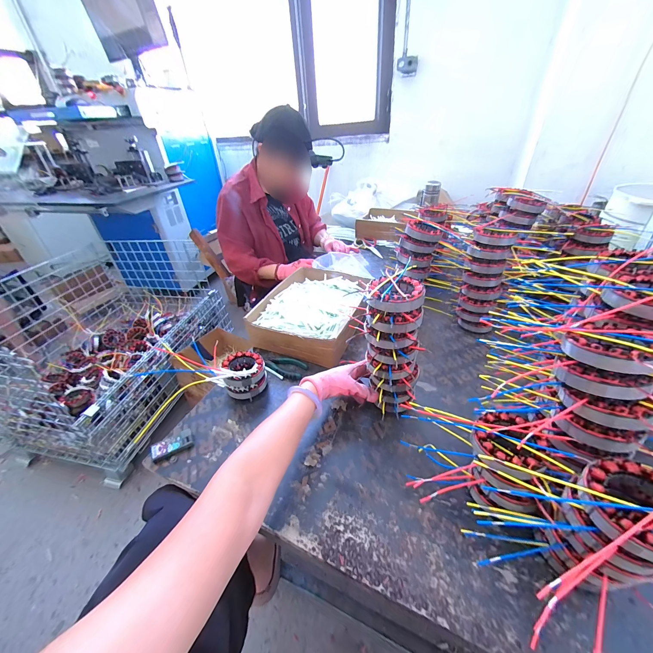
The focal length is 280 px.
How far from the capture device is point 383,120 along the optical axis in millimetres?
1672

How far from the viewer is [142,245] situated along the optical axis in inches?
50.57

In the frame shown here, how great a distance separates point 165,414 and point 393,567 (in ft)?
3.372

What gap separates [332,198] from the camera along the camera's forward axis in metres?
1.655

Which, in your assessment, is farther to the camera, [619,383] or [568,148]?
[568,148]

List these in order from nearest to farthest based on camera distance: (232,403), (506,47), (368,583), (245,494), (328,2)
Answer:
(245,494), (368,583), (232,403), (328,2), (506,47)

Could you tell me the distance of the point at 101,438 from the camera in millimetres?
895

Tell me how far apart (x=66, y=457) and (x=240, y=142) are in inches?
86.17

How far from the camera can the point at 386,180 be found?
1.830 metres

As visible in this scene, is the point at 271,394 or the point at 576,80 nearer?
the point at 271,394

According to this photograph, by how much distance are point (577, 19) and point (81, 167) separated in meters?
2.301

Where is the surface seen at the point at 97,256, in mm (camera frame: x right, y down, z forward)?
(-1136, -346, 1382)

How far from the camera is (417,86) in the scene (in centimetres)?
154.8

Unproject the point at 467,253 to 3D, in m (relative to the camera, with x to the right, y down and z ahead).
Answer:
(0.338, -0.175, 0.668)

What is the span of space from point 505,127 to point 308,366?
176.9 centimetres

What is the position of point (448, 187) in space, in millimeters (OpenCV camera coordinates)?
(768, -880, 1764)

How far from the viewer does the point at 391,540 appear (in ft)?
1.259

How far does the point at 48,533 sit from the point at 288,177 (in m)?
1.494

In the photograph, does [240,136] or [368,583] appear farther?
[240,136]

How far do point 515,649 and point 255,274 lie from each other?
3.237 feet

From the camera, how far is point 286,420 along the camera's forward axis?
0.397 metres

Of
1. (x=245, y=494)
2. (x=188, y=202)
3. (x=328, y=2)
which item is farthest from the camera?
(x=188, y=202)

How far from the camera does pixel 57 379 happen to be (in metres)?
1.183
